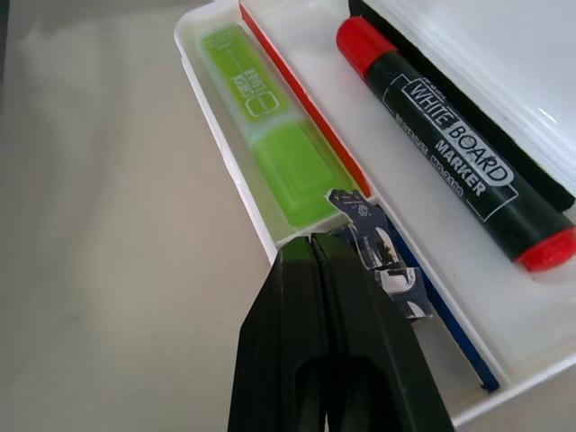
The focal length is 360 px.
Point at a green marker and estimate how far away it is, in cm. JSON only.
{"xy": [301, 168], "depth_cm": 11.8}
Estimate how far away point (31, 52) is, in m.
0.237
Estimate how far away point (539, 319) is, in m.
0.102
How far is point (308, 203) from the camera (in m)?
0.113
